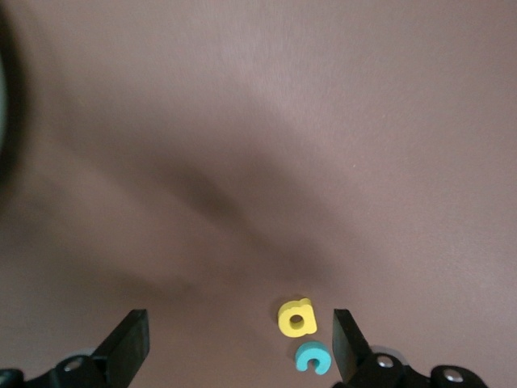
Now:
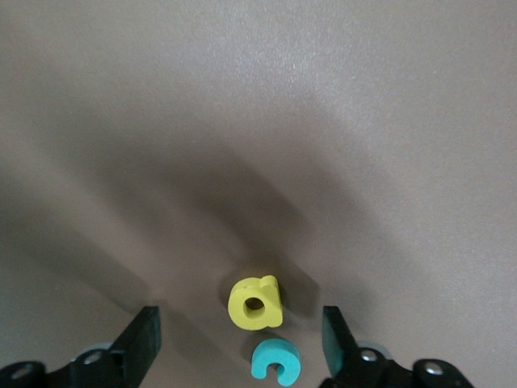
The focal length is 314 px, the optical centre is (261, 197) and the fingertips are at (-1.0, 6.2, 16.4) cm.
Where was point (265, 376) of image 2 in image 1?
[306, 368]
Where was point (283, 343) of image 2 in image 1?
[318, 344]
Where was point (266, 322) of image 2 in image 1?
[306, 331]
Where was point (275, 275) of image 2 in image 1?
[308, 296]
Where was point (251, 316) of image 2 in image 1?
[295, 327]
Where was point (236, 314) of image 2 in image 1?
[284, 327]
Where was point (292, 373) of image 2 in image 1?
[325, 365]
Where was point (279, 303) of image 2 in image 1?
[313, 316]
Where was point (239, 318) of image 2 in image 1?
[287, 330]
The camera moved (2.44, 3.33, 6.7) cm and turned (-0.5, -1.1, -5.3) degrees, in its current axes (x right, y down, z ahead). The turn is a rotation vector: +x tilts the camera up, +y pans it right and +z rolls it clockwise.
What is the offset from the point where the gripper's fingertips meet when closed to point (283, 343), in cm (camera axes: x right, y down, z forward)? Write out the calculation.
Match in image 1: (318, 344)
Lens distortion: small
Without the rotation = (318, 344) rotated by (0.5, 1.1, 5.3) degrees = (310, 346)
Parallax in x = 310 - 283 = 27 px
Pixels from centre = 310 - 261 = 49 px
Depth = (focal length * move right - pixels from centre * move ahead) / parallax = (314 * 2.44 - 49 * 6.7) / 27 = (766.16 - 328.3) / 27 = 437.86 / 27 = 16.2 cm
Right of the camera = (x - centre x) * depth / focal length = (283 - 261) * 16.2 / 314 = 1.1 cm
Down from the camera = (y - centre y) * depth / focal length = (343 - 197) * 16.2 / 314 = 7.5 cm
Offset = (right, down, depth) - fingertips = (1.1, 7.5, 16.2) - (-1.0, 6.2, 16.4) = (2.1, 1.3, -0.2) cm
Between the fingers? maybe
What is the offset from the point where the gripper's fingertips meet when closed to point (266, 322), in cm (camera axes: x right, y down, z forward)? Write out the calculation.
Match in image 1: (306, 331)
Lens distortion: small
Without the rotation = (306, 331) rotated by (0.5, 1.1, 5.3) degrees = (300, 332)
Parallax in x = 300 - 266 = 34 px
Pixels from centre = 300 - 261 = 39 px
Depth = (focal length * move right - pixels from centre * move ahead) / parallax = (314 * 2.44 - 39 * 6.7) / 34 = (766.16 - 261.3) / 34 = 504.86 / 34 = 14.8 cm
Right of the camera = (x - centre x) * depth / focal length = (266 - 261) * 14.8 / 314 = 0.2 cm
Down from the camera = (y - centre y) * depth / focal length = (322 - 197) * 14.8 / 314 = 5.9 cm
Offset = (right, down, depth) - fingertips = (0.2, 5.9, 14.8) - (-1.0, 6.2, 16.4) = (1.2, -0.3, -1.6) cm
Between the fingers? yes
